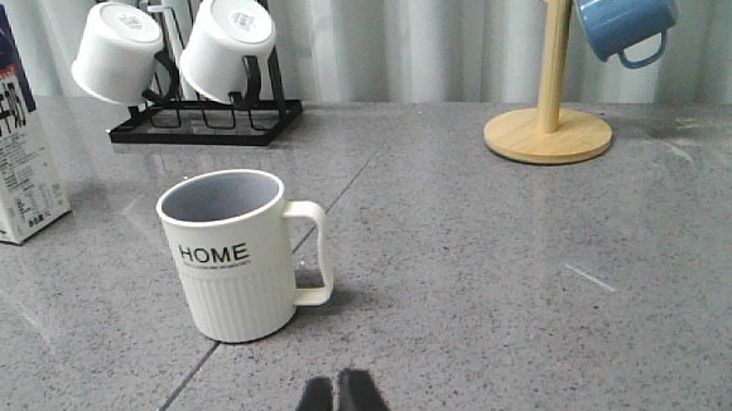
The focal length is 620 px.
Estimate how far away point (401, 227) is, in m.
0.520
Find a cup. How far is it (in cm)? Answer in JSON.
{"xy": [242, 259], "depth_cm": 36.6}
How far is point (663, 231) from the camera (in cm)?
45.5
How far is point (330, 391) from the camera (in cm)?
10.7
